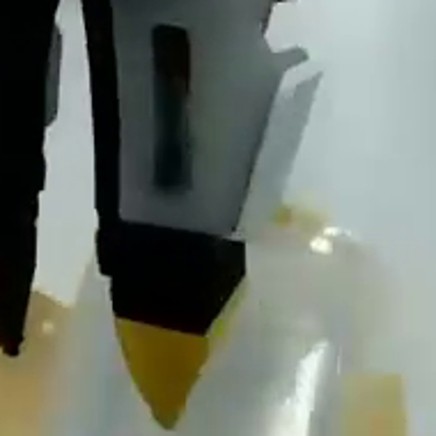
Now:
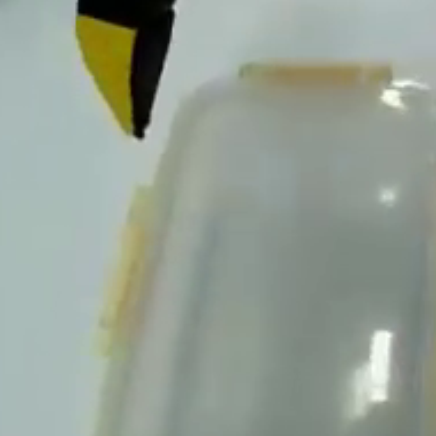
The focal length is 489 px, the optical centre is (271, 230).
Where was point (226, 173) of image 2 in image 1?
hidden
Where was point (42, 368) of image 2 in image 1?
out of view
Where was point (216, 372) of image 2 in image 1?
out of view
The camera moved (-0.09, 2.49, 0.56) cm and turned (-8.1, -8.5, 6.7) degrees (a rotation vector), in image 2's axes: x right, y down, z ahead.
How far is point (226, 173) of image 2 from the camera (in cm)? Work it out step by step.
Match in image 1: hidden, so can't triangulate
Estimated depth ≈ 25.6 cm
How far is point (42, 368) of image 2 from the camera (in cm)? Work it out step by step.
Match in image 1: out of view, so can't triangulate
Estimated depth ≈ 23.0 cm
